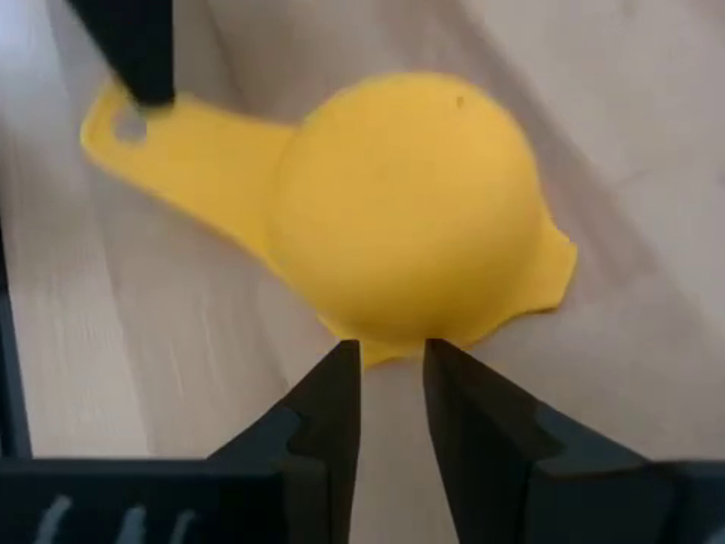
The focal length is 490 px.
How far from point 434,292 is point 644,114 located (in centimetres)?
7.3

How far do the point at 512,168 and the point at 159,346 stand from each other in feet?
0.392

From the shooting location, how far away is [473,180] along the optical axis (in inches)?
3.73

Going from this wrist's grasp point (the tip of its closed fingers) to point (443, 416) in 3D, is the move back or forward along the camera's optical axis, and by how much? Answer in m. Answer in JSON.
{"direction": "back", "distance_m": 0.019}

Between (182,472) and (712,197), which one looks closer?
(182,472)

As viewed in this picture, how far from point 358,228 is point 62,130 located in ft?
0.559

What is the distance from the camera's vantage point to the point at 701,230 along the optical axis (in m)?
0.112

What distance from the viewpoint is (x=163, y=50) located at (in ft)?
0.467

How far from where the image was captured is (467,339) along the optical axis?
0.118 meters

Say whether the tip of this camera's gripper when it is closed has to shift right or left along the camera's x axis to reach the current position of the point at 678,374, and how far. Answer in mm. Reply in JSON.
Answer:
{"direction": "right", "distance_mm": 62}

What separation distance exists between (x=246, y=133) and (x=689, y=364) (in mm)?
130

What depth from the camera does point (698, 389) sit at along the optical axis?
10.5cm

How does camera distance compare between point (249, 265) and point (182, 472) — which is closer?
point (182, 472)

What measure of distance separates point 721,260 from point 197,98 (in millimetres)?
166

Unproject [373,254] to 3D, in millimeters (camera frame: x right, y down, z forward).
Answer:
(2, -3, 96)

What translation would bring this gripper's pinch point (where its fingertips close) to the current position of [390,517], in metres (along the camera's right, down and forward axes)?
(0.001, 0.040, 0.009)

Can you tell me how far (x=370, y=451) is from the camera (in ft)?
0.407

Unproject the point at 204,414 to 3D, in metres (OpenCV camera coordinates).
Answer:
(-0.047, 0.042, 0.143)

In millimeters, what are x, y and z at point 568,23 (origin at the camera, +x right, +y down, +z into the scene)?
(56, -68, 135)

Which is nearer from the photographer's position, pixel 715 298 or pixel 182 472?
pixel 182 472

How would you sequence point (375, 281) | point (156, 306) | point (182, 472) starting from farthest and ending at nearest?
point (156, 306)
point (375, 281)
point (182, 472)

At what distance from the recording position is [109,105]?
156mm

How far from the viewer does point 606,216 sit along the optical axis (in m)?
0.119

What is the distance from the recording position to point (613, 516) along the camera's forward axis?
44 millimetres

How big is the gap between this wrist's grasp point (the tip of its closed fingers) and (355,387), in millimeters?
20

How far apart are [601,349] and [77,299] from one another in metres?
0.169

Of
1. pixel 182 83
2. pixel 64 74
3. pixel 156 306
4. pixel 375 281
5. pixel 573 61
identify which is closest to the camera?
pixel 375 281
